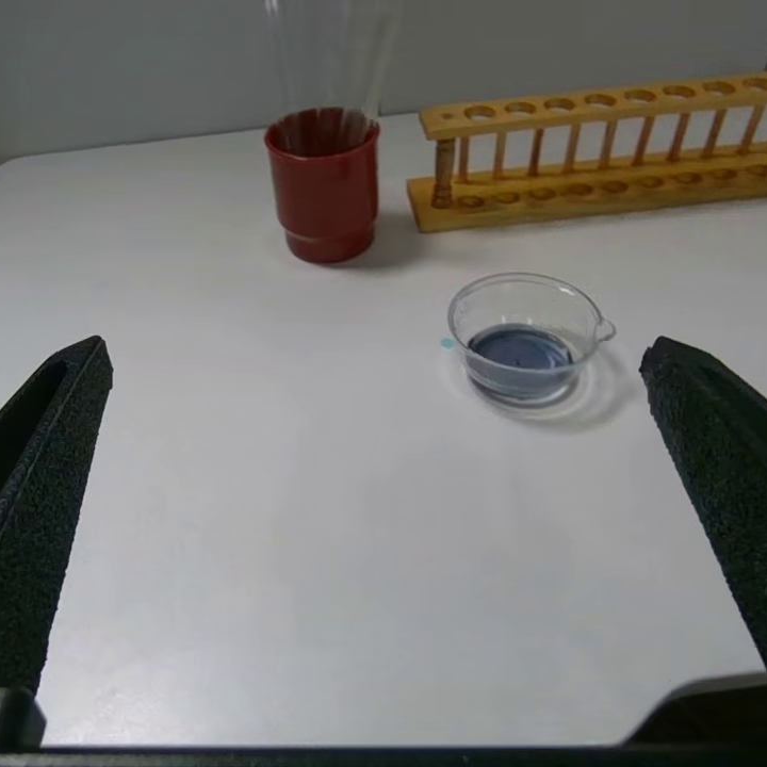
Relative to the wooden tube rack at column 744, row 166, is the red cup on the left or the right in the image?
Left

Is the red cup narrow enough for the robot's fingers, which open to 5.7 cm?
No

